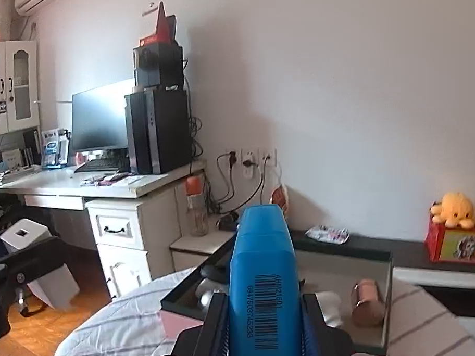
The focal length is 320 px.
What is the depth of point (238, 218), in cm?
157.8
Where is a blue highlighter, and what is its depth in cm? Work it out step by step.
Position in the image: (266, 318)
Edges: (229, 329), (301, 329)
Apparent size = 301 − 229 = 72 px
Real size ≈ 2.3 cm
Depth = focal length × real size ÷ apparent size = 320 × 2.3 ÷ 72 = 10.2 cm
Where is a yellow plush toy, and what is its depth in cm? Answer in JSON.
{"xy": [454, 211], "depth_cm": 110.5}
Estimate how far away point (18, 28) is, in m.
1.736
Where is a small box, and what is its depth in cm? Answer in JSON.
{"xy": [463, 245], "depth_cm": 111.8}
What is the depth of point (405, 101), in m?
1.205
